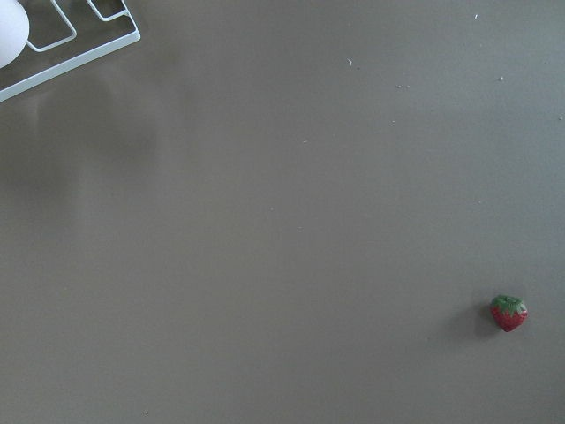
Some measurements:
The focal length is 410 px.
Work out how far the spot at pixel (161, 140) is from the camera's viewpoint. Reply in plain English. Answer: The depth at the spot at pixel (161, 140) is 41.7 cm.
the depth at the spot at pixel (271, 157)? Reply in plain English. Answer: The distance between the lens and the spot at pixel (271, 157) is 42.5 cm.
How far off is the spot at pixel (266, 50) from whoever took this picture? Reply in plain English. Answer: In camera coordinates, the spot at pixel (266, 50) has a depth of 44.4 cm.
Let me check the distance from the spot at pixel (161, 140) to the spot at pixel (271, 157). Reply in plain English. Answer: The vector from the spot at pixel (161, 140) to the spot at pixel (271, 157) has a length of 11.3 cm.
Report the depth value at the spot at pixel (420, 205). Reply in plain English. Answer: The distance from the camera to the spot at pixel (420, 205) is 43.2 cm.
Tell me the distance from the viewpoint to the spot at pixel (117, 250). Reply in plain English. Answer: In this image, the depth of the spot at pixel (117, 250) is roughly 39.6 cm.
